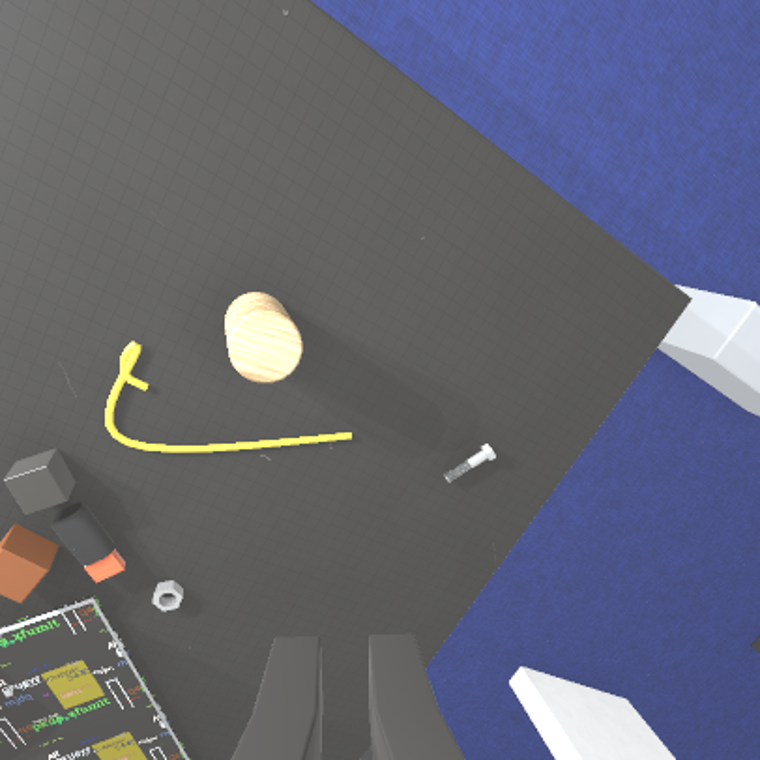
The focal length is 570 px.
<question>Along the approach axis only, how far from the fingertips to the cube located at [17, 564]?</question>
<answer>0.218 m.</answer>
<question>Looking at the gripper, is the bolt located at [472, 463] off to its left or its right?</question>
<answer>Right.</answer>
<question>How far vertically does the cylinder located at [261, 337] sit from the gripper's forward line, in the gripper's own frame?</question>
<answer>0.023 m up.</answer>
